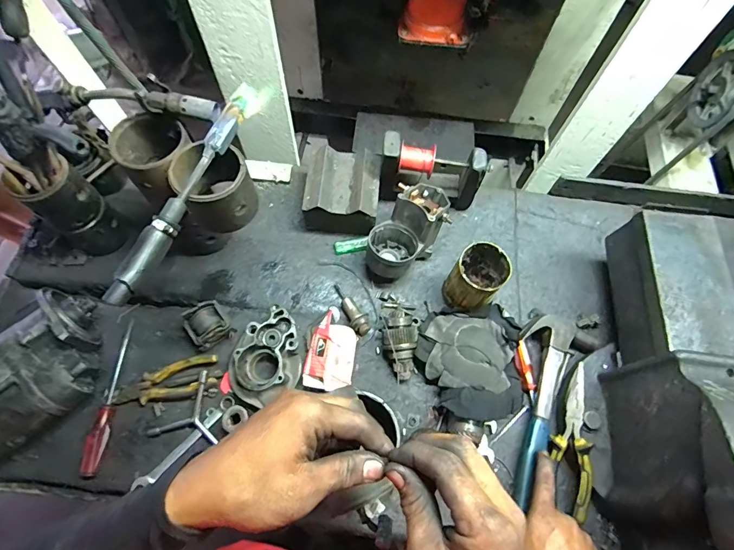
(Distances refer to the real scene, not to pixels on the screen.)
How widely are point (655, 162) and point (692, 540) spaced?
796 millimetres

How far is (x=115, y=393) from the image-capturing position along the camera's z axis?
0.587 m

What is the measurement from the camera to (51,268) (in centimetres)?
65.5

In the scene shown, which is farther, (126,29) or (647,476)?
(126,29)

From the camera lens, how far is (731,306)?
49.6cm

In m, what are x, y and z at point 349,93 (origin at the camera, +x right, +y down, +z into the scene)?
(-0.091, -0.967, 2.084)

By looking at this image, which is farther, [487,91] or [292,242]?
[487,91]

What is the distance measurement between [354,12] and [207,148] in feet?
6.147

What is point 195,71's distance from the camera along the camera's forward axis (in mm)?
1871

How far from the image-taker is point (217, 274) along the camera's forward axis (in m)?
0.660

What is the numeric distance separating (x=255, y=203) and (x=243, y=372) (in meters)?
0.243

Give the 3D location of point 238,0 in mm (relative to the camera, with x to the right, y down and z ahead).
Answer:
(-196, -419, 597)

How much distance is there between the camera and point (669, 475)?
421 millimetres

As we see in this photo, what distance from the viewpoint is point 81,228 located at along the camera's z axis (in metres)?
0.593

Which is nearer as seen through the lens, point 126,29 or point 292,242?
point 292,242

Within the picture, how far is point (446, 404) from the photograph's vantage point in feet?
1.780

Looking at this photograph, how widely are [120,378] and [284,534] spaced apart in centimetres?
47.0

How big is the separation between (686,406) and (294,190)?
633 millimetres

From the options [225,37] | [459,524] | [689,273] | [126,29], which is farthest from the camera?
[126,29]

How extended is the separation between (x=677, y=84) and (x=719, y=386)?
831 millimetres

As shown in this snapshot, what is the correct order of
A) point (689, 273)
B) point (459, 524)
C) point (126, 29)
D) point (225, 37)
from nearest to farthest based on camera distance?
1. point (459, 524)
2. point (689, 273)
3. point (225, 37)
4. point (126, 29)

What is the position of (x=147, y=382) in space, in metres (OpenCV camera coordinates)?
(-0.329, 0.162, 0.588)

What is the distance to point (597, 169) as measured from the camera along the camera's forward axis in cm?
105.4
